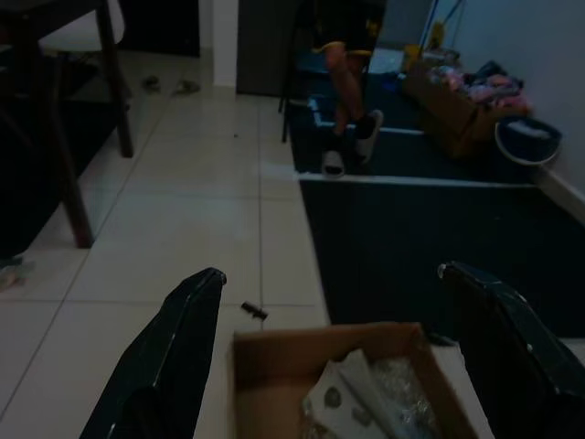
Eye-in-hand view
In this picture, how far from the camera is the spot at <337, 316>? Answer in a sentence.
Along the camera's viewing axis, the spot at <337, 316> is 40.4 inches out.
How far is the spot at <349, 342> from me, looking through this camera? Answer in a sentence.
The scene depth at the spot at <349, 342> is 32.2 inches.
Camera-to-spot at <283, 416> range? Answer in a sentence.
The z-distance from the camera to the spot at <283, 416> is 31.1 inches.
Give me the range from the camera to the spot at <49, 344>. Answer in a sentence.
The spot at <49, 344> lies at roughly 34.0 inches from the camera.
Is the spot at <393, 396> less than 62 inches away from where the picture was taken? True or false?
true
